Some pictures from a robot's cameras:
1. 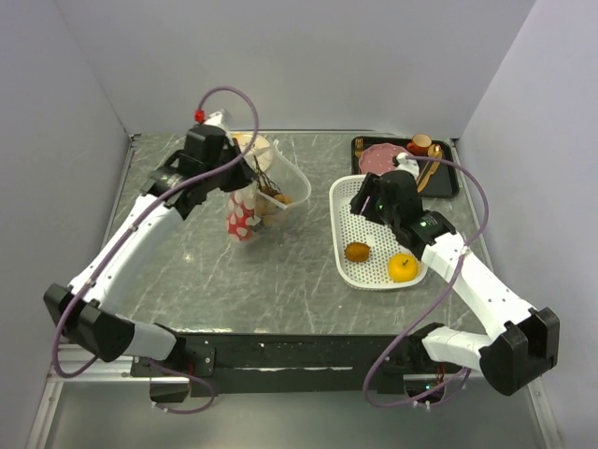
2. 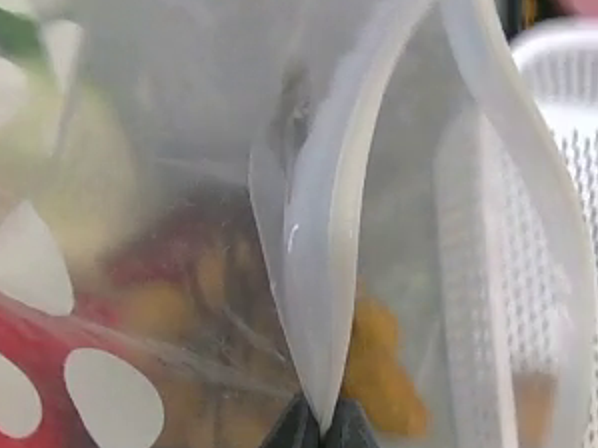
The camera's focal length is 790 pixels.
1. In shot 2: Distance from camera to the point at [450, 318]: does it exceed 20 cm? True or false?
True
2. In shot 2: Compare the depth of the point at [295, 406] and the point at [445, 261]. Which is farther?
The point at [445, 261]
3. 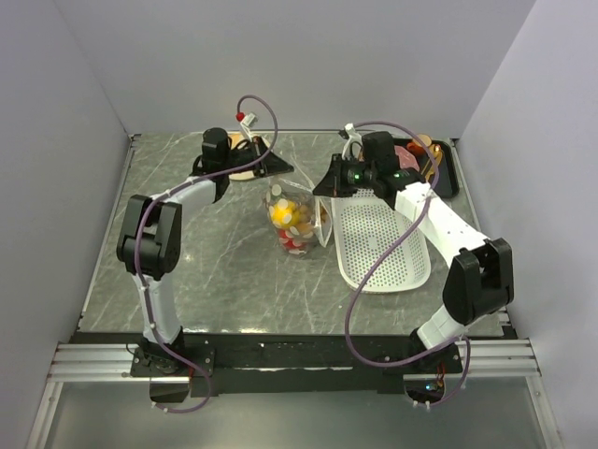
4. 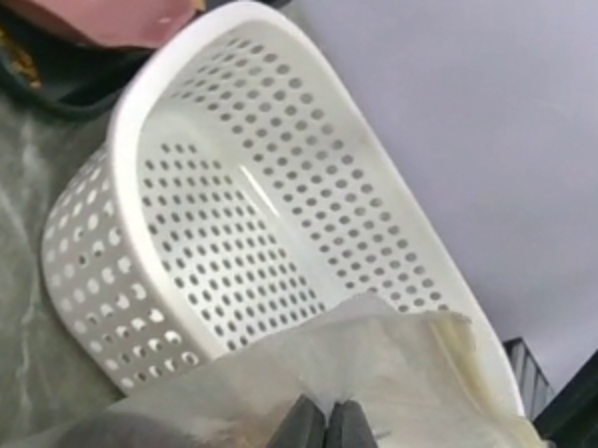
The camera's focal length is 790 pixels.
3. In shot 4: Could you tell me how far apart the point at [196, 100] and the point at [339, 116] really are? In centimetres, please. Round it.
9 cm
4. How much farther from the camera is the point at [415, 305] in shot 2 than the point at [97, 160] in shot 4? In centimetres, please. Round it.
10 cm
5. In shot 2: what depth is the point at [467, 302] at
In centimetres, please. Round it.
43 cm
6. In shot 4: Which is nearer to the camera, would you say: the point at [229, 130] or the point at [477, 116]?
The point at [229, 130]
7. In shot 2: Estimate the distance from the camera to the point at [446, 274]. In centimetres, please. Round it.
45 cm
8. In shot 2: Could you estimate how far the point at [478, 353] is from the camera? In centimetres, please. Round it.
41 cm
